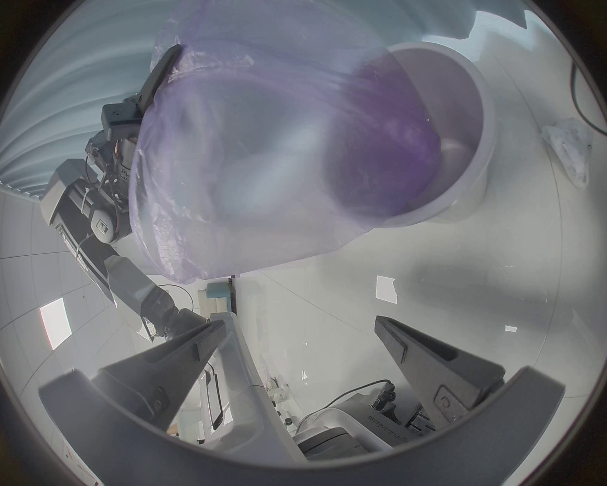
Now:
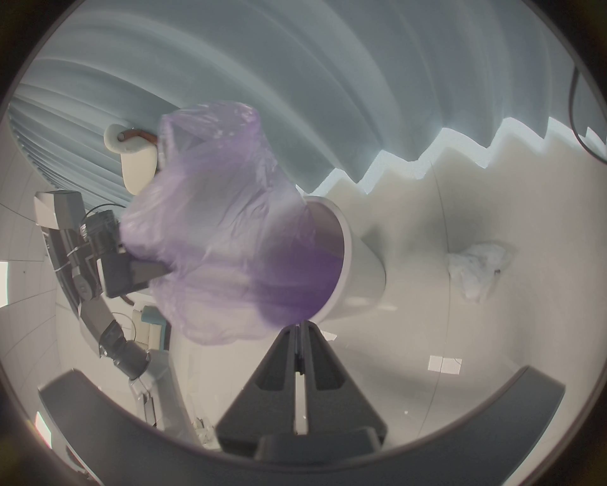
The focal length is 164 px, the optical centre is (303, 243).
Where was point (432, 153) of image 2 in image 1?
out of view
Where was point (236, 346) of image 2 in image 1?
[303, 297]
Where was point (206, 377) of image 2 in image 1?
[276, 335]
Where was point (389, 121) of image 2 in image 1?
out of view
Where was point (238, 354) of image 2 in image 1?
[307, 305]
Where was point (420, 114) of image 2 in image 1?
out of view
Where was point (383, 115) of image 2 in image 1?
out of view
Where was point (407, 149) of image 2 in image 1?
out of view
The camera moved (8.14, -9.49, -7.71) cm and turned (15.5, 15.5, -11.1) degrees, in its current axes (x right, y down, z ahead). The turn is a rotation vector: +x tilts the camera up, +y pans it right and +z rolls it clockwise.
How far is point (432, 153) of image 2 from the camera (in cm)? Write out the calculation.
Same point in image 1: out of view, so can't triangulate
Depth ≈ 35.4 cm
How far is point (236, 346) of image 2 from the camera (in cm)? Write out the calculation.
Same point in image 1: (303, 297)
Lens distortion: too large to triangulate
Depth ≈ 70.5 cm
